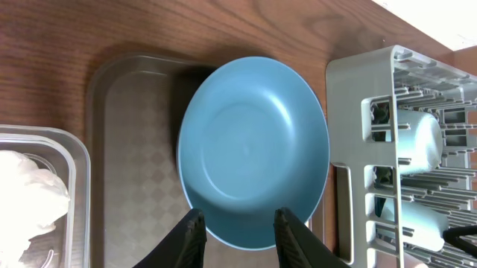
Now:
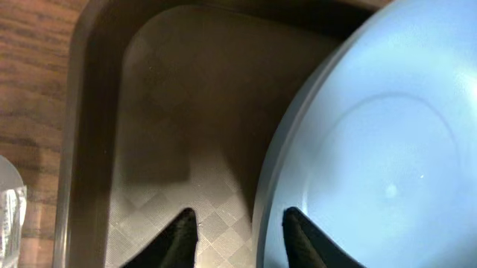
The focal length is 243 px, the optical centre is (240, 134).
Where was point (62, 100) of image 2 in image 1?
[75, 123]
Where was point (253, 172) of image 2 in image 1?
[175, 148]
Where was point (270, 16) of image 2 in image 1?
[172, 74]
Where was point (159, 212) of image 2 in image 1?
[130, 173]
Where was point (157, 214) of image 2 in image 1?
[129, 174]
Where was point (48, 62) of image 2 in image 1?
[67, 106]
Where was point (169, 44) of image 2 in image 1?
[125, 92]
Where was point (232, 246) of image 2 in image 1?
[170, 187]
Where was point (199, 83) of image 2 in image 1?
[142, 108]
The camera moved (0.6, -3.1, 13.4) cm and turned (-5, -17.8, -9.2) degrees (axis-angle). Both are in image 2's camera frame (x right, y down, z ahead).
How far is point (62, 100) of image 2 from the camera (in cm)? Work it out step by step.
Match in image 1: (75, 123)
Lens distortion: small
Without the rotation = (75, 123) rotated by (5, 17.8, 9.2) degrees = (172, 87)
Shift in x = 172 - 62 = 110 px
Pixels from centre = 172 - 240 = -68 px
Depth = (focal length × move right - pixels from centre × move ahead) / shift = (243 × 0.6 - (-68) × 13.4) / 110 = (145.8 - (-911.2)) / 110 = 1057 / 110 = 9.6 cm
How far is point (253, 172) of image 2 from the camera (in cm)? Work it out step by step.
Match in image 1: (175, 148)
Lens distortion: small
Without the rotation = (175, 148) rotated by (5, 17.8, 9.2) degrees = (252, 122)
Shift in y = 122 - 172 = -50 px
Pixels from centre = 122 - 134 = -12 px
Depth = (focal length × move down - pixels from centre × move ahead) / shift = (243 × (-3.1) - (-12) × 13.4) / (-50) = (-753.3 - (-160.8)) / (-50) = -592.5 / (-50) = 11.8 cm
